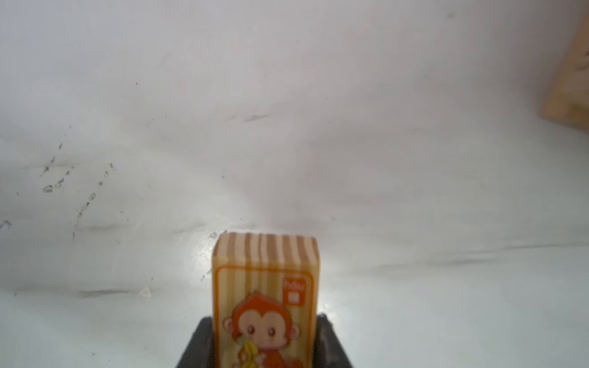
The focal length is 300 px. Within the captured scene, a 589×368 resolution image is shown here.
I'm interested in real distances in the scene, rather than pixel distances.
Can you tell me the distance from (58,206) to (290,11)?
154mm

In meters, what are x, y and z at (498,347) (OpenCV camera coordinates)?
(0.101, 0.076, 0.169)

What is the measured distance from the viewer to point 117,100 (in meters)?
0.138

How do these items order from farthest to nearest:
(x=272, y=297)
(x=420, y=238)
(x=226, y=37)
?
(x=420, y=238) > (x=226, y=37) > (x=272, y=297)

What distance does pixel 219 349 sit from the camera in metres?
0.085

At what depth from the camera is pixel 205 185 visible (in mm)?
148

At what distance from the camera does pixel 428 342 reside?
168 mm

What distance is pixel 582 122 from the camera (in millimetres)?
136

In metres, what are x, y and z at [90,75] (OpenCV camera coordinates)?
(-0.103, -0.051, 0.135)

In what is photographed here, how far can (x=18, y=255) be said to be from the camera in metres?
0.155

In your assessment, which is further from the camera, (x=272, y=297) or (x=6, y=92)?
(x=6, y=92)

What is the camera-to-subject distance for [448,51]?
138mm

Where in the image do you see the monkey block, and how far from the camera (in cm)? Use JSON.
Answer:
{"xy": [265, 275], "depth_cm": 8.0}

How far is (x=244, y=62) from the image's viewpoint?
0.448 feet

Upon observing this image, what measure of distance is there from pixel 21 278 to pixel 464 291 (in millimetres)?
241

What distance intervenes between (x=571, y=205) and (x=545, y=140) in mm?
32

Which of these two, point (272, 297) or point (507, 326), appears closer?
point (272, 297)

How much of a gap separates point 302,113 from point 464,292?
4.55 inches
